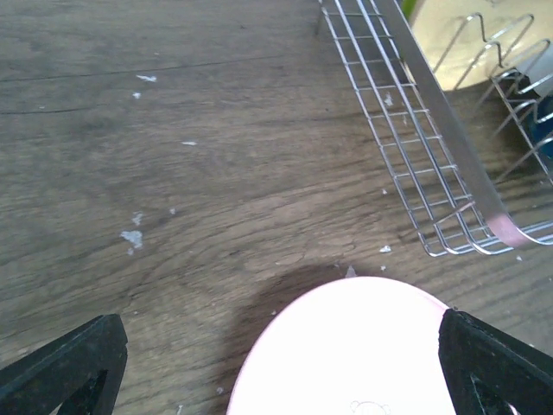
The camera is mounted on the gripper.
In the actual world, pixel (518, 198) is how far from pixel (310, 25)? roughly 281 millimeters
How far into the scene is pixel (295, 207), counting from the camera? roughly 275 millimeters
Looking at this photo, would you say pixel (518, 198) is nearer to the camera than pixel (328, 375)? Write 1 for yes and 0 for no. 0
How much more depth does pixel (301, 47) have than pixel (193, 237)? roughly 100 millimeters
How long would a straight line from pixel (295, 207) to pixel (328, 375) be? roughly 125 millimeters
